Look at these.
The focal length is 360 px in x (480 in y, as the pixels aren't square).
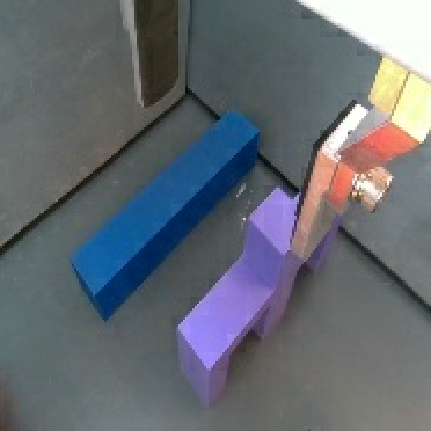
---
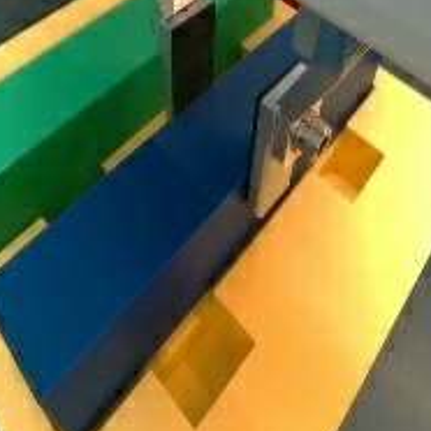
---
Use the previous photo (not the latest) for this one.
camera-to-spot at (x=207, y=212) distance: 361 millimeters
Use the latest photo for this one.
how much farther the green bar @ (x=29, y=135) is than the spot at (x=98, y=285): 36 millimeters
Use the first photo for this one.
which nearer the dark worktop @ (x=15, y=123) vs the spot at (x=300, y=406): the spot at (x=300, y=406)
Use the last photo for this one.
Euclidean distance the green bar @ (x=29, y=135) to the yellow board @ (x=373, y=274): 146 millimeters
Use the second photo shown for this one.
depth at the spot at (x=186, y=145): 135 millimeters
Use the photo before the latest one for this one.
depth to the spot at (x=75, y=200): 366 millimeters
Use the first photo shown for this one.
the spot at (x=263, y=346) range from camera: 302 millimeters
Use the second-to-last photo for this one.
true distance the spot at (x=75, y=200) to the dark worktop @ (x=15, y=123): 77 millimeters
